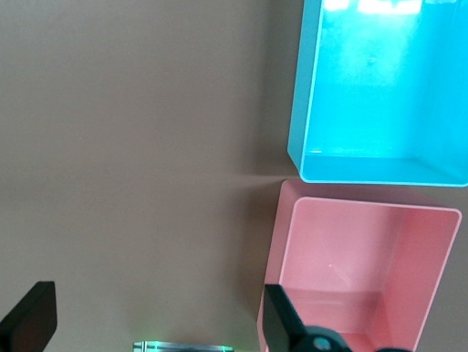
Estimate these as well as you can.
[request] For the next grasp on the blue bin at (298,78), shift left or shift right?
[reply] right
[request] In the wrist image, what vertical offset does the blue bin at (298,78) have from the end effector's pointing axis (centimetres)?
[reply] up: 13.8
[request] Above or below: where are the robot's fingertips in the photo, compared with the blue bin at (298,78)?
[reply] below
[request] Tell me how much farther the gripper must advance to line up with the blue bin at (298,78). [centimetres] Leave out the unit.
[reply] 34.7
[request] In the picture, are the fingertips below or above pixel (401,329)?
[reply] above
